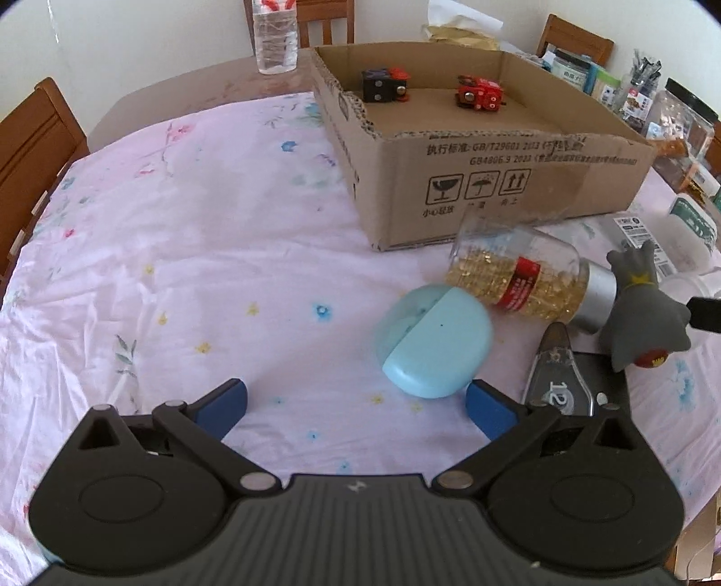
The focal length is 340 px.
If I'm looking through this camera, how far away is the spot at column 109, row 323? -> Estimated at 162 millimeters.
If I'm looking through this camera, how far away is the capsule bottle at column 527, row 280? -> Estimated at 143 millimeters.
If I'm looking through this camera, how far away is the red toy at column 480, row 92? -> Estimated at 276 millimeters.
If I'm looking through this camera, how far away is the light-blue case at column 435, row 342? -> Estimated at 140 millimeters.
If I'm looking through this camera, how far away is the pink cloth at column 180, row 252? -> Estimated at 193 millimeters.
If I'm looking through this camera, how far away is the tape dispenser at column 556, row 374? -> Estimated at 136 millimeters.
